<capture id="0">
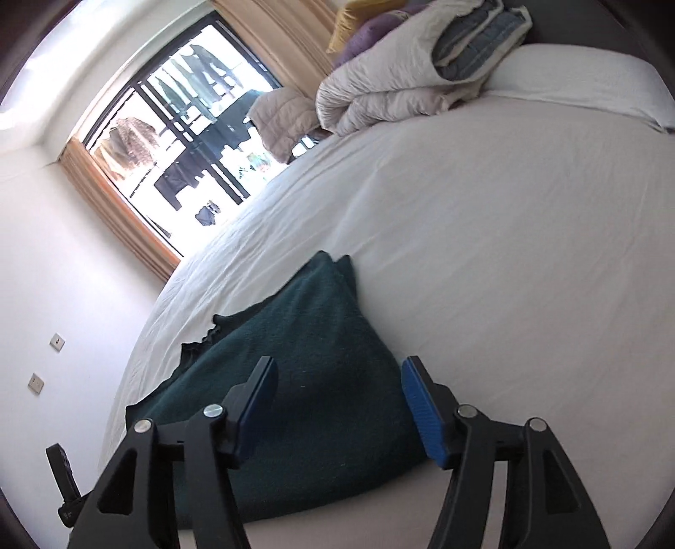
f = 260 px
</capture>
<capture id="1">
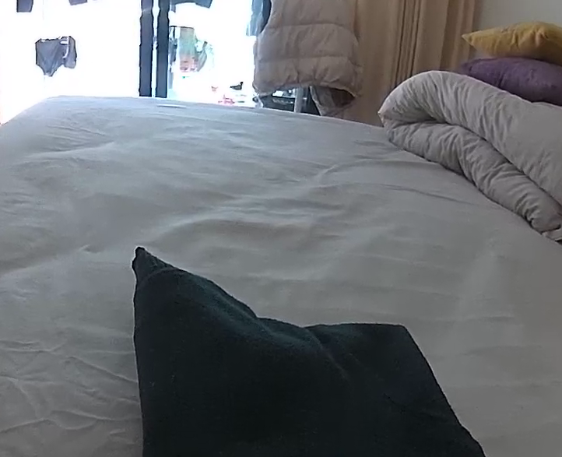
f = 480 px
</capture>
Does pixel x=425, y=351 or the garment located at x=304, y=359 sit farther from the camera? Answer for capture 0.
The garment located at x=304, y=359.
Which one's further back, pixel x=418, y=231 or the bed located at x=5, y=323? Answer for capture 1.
Pixel x=418, y=231.
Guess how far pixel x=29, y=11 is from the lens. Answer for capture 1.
2.751 metres.
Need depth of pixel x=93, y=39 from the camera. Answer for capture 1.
2.923 metres.
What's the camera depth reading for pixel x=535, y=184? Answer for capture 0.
0.196 metres.
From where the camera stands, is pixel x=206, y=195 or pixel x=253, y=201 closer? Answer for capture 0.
Pixel x=253, y=201.
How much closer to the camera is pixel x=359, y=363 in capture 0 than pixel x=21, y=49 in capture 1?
2.645 metres.
